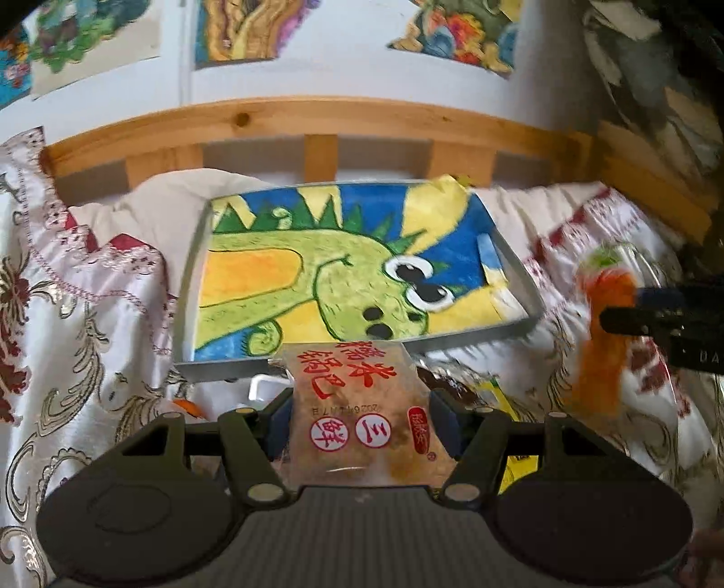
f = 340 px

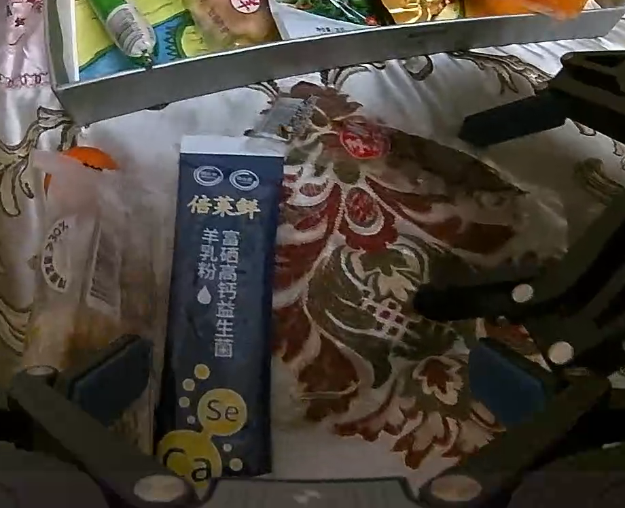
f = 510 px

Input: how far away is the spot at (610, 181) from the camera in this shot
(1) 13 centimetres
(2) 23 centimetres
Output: 2
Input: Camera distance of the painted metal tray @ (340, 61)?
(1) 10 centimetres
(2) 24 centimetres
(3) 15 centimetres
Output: 2
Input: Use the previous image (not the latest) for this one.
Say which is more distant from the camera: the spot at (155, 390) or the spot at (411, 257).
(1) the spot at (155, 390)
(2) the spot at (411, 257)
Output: 2
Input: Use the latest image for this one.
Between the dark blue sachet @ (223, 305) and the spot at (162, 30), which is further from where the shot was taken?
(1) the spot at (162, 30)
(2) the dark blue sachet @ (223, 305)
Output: 1
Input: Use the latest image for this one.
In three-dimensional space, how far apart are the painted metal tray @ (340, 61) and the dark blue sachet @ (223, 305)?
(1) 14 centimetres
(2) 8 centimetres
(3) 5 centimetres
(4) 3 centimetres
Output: 1
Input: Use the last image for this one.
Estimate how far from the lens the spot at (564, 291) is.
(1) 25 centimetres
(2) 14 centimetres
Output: 2
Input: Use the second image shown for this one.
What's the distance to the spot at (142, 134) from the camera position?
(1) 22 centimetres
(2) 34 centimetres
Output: 1
